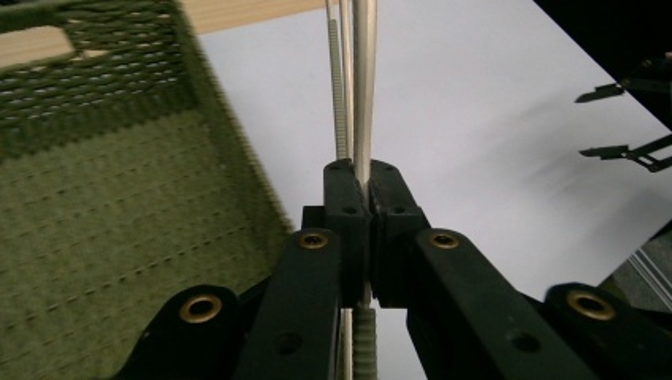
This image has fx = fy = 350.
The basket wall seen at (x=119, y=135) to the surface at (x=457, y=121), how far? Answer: 39.7cm
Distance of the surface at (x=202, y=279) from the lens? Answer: 30.2cm
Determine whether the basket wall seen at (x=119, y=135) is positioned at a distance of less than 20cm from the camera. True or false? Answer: false
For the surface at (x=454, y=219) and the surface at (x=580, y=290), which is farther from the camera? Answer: the surface at (x=454, y=219)
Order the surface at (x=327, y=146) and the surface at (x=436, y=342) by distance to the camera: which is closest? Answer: the surface at (x=436, y=342)
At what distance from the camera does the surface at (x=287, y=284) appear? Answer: 6.3cm
